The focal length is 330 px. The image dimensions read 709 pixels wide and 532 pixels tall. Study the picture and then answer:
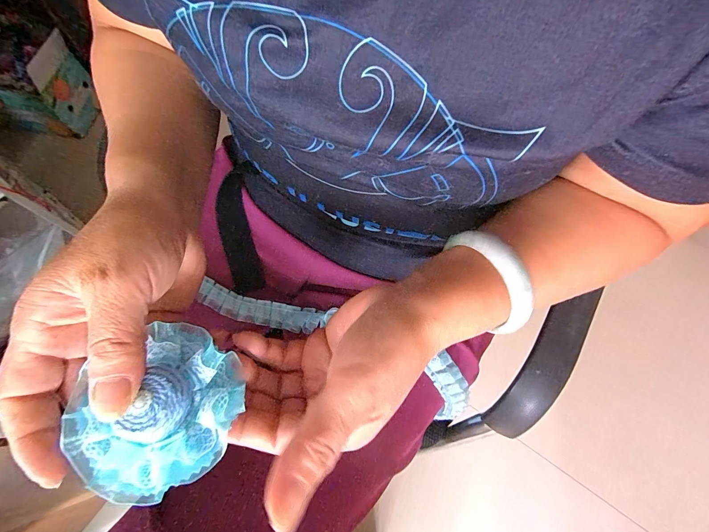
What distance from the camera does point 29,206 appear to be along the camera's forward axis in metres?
0.695

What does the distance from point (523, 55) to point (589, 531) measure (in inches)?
41.24

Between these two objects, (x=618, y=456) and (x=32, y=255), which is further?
(x=618, y=456)

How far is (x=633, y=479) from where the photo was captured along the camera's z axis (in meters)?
0.848

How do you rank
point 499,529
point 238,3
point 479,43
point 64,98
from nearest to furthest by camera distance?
point 479,43, point 238,3, point 499,529, point 64,98

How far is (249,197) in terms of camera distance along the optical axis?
352 millimetres

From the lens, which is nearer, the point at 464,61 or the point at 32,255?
the point at 464,61

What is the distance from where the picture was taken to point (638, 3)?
116mm

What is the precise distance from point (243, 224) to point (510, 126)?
28.8 centimetres

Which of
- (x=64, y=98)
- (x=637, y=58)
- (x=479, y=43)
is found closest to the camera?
(x=637, y=58)

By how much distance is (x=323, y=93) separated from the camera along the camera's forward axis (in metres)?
0.181

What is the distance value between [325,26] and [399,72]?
0.043 meters

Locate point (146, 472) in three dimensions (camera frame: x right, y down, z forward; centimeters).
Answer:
(-9.6, 9.6, 15.4)

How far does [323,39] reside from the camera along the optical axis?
169 millimetres

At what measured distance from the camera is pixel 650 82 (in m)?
0.124

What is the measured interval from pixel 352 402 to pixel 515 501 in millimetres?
875

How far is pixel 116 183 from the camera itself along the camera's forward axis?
18.1cm

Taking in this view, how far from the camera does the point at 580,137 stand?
145mm

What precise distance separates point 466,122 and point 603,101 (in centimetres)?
5.4

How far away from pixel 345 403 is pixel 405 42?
168 millimetres

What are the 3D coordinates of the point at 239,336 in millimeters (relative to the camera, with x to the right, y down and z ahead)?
(-68, 42, 197)

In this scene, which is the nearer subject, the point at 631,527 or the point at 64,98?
the point at 631,527

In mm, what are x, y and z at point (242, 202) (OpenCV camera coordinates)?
(-121, -69, 359)
